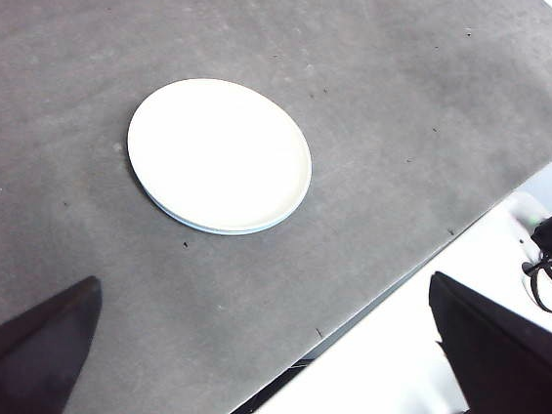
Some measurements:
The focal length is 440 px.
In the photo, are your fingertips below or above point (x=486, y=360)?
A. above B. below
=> A.
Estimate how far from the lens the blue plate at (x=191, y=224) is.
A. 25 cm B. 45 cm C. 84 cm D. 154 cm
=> B.
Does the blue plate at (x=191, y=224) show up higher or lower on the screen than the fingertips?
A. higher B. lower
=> A.
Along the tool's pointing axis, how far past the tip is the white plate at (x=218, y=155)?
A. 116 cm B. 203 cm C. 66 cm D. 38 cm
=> D.
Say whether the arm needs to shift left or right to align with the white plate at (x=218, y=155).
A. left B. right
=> A.
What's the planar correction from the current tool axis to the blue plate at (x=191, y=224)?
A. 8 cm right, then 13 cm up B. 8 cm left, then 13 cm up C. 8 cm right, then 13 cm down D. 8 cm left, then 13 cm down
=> D.
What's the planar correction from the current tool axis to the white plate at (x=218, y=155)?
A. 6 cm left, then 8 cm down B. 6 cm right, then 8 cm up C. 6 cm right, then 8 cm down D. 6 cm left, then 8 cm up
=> A.
